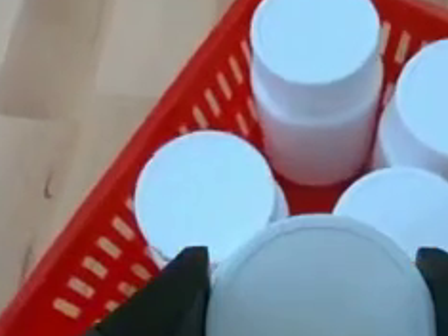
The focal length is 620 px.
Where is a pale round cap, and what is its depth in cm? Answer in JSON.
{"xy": [204, 188], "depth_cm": 15.3}
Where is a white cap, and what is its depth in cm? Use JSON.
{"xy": [319, 312], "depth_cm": 9.2}
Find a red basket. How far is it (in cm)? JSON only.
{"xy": [94, 268], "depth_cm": 18.1}
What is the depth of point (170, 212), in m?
0.152
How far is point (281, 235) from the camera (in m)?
0.096
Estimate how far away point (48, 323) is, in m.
0.169
